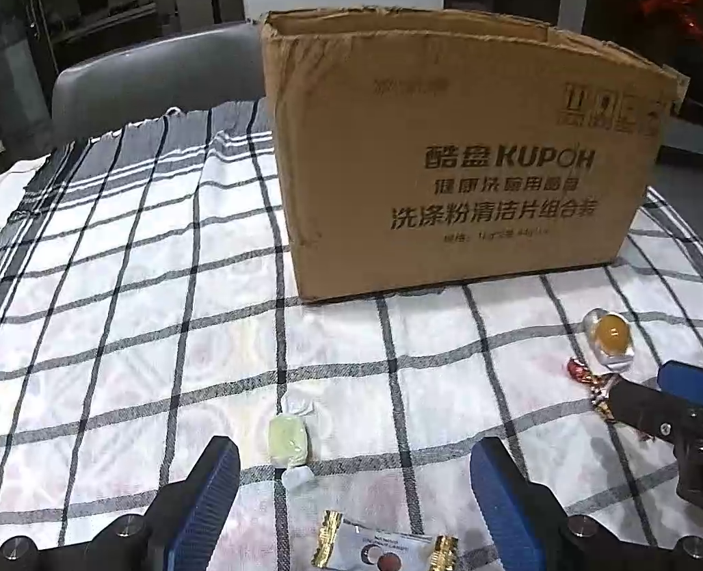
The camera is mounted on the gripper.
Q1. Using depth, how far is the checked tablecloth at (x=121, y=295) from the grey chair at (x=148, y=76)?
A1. That's roughly 0.437 m.

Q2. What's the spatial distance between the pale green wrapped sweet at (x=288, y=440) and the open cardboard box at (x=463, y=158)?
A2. About 0.160 m apart.

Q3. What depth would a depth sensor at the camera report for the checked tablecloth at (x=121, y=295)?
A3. Roughly 0.269 m.

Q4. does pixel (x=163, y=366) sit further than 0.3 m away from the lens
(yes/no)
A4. No.

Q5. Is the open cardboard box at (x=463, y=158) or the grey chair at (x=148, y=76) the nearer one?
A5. The open cardboard box is nearer the lens.

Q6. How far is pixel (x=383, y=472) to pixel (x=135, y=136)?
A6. roughly 0.506 m

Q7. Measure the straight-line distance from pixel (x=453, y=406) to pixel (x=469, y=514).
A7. Roughly 0.058 m in a straight line.

